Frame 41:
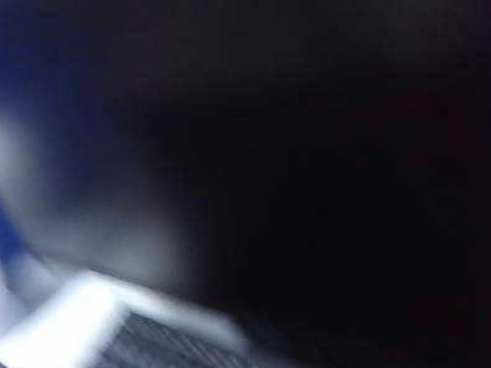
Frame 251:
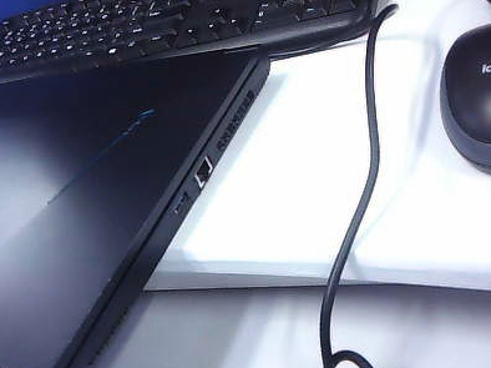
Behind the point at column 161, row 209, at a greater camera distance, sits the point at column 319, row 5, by 12.2 centimeters.
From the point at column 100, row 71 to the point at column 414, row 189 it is 26.0 centimeters.
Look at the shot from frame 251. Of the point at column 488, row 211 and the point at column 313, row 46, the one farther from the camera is the point at column 313, row 46.
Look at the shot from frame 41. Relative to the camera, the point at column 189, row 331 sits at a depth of 55.9 centimeters.
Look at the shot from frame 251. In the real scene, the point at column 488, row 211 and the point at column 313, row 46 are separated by 19.3 centimeters, point to point.
